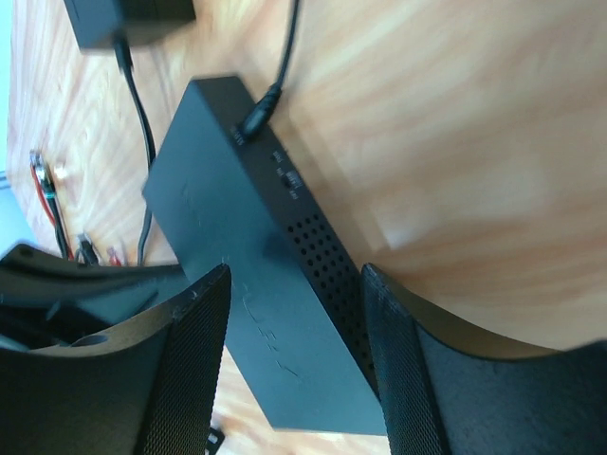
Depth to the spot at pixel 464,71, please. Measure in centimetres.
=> 10.0 cm
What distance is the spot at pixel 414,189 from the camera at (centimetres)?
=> 12.3 cm
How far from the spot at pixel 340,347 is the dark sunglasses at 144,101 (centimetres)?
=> Dark sunglasses not found
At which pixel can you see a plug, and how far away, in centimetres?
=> 253,119, 14.2 cm
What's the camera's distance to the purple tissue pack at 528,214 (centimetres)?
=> Not in frame
